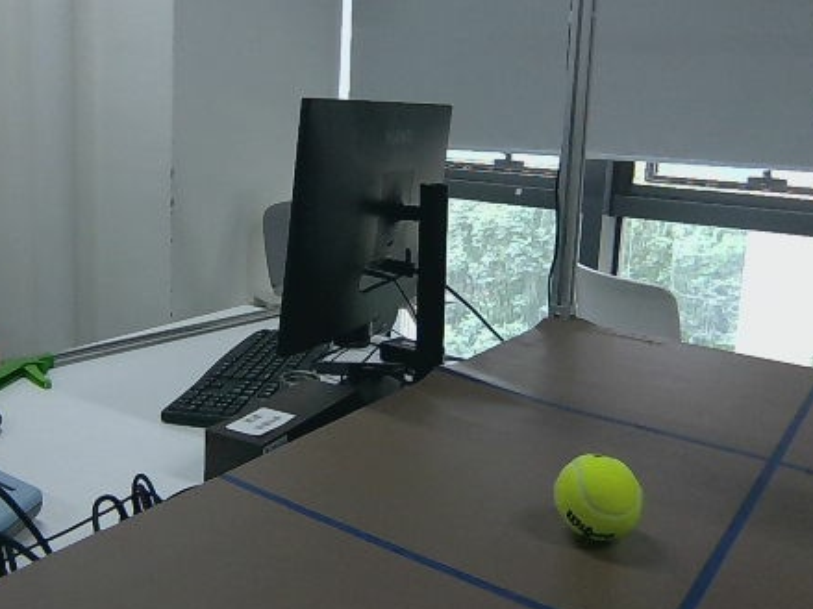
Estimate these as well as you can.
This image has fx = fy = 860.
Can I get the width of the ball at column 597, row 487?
0.2 feet
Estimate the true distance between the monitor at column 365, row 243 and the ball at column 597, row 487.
1.9 feet
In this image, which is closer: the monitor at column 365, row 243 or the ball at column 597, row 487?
The ball
